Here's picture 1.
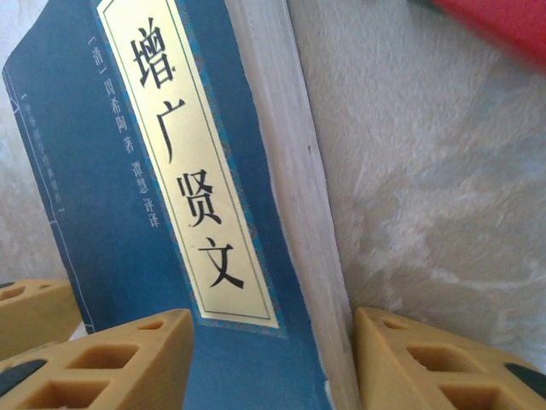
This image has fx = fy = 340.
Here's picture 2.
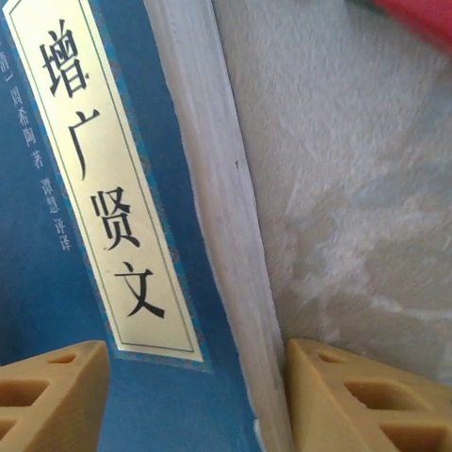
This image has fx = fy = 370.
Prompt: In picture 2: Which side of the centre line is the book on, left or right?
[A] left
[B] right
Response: A

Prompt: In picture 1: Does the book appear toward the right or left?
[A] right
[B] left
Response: B

